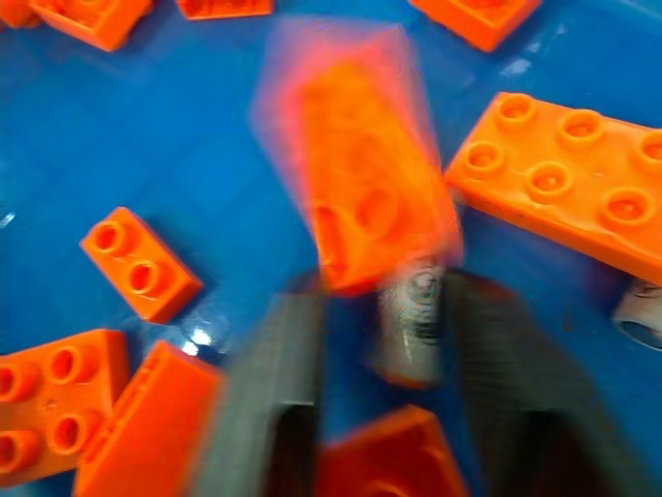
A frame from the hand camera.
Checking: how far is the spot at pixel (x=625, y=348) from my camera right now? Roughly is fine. 4 inches
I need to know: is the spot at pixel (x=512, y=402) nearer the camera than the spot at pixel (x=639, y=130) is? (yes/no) yes
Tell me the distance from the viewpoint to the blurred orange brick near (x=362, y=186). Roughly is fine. 4 inches
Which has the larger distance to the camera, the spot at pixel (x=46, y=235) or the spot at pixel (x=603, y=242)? the spot at pixel (x=46, y=235)
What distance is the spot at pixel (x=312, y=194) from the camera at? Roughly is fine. 4 inches
